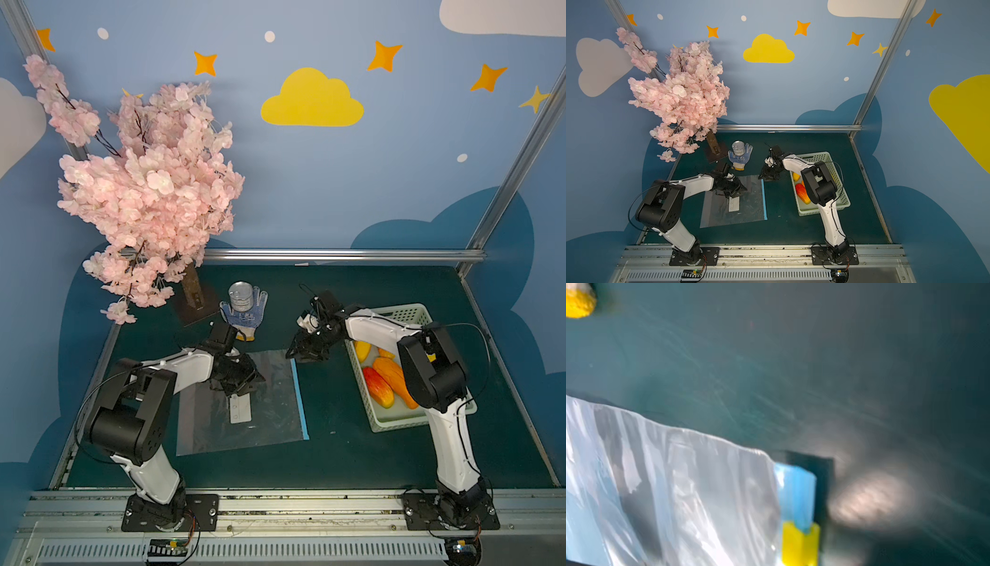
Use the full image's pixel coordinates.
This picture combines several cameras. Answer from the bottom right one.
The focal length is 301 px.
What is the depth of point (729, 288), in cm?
8.4
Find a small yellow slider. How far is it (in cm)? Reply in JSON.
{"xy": [800, 546], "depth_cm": 9.2}
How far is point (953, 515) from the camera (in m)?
0.065
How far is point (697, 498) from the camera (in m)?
0.130
